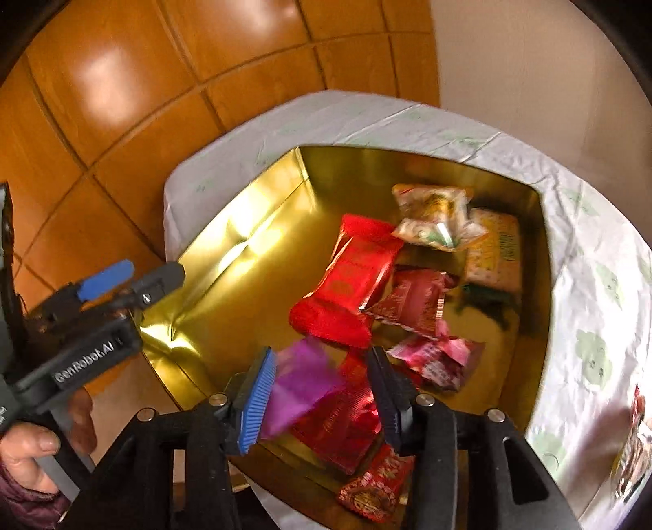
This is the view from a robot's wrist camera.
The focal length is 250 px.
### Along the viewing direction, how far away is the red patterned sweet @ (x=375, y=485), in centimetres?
10.1 cm

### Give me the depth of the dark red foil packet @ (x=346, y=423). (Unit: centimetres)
12.7 cm

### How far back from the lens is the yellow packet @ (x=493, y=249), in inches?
6.4 in

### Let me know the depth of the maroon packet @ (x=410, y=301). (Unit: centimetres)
14.9 cm

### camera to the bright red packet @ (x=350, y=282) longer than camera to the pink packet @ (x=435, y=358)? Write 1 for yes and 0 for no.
1

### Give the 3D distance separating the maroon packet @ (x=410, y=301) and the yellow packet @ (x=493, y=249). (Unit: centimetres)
9.0 cm

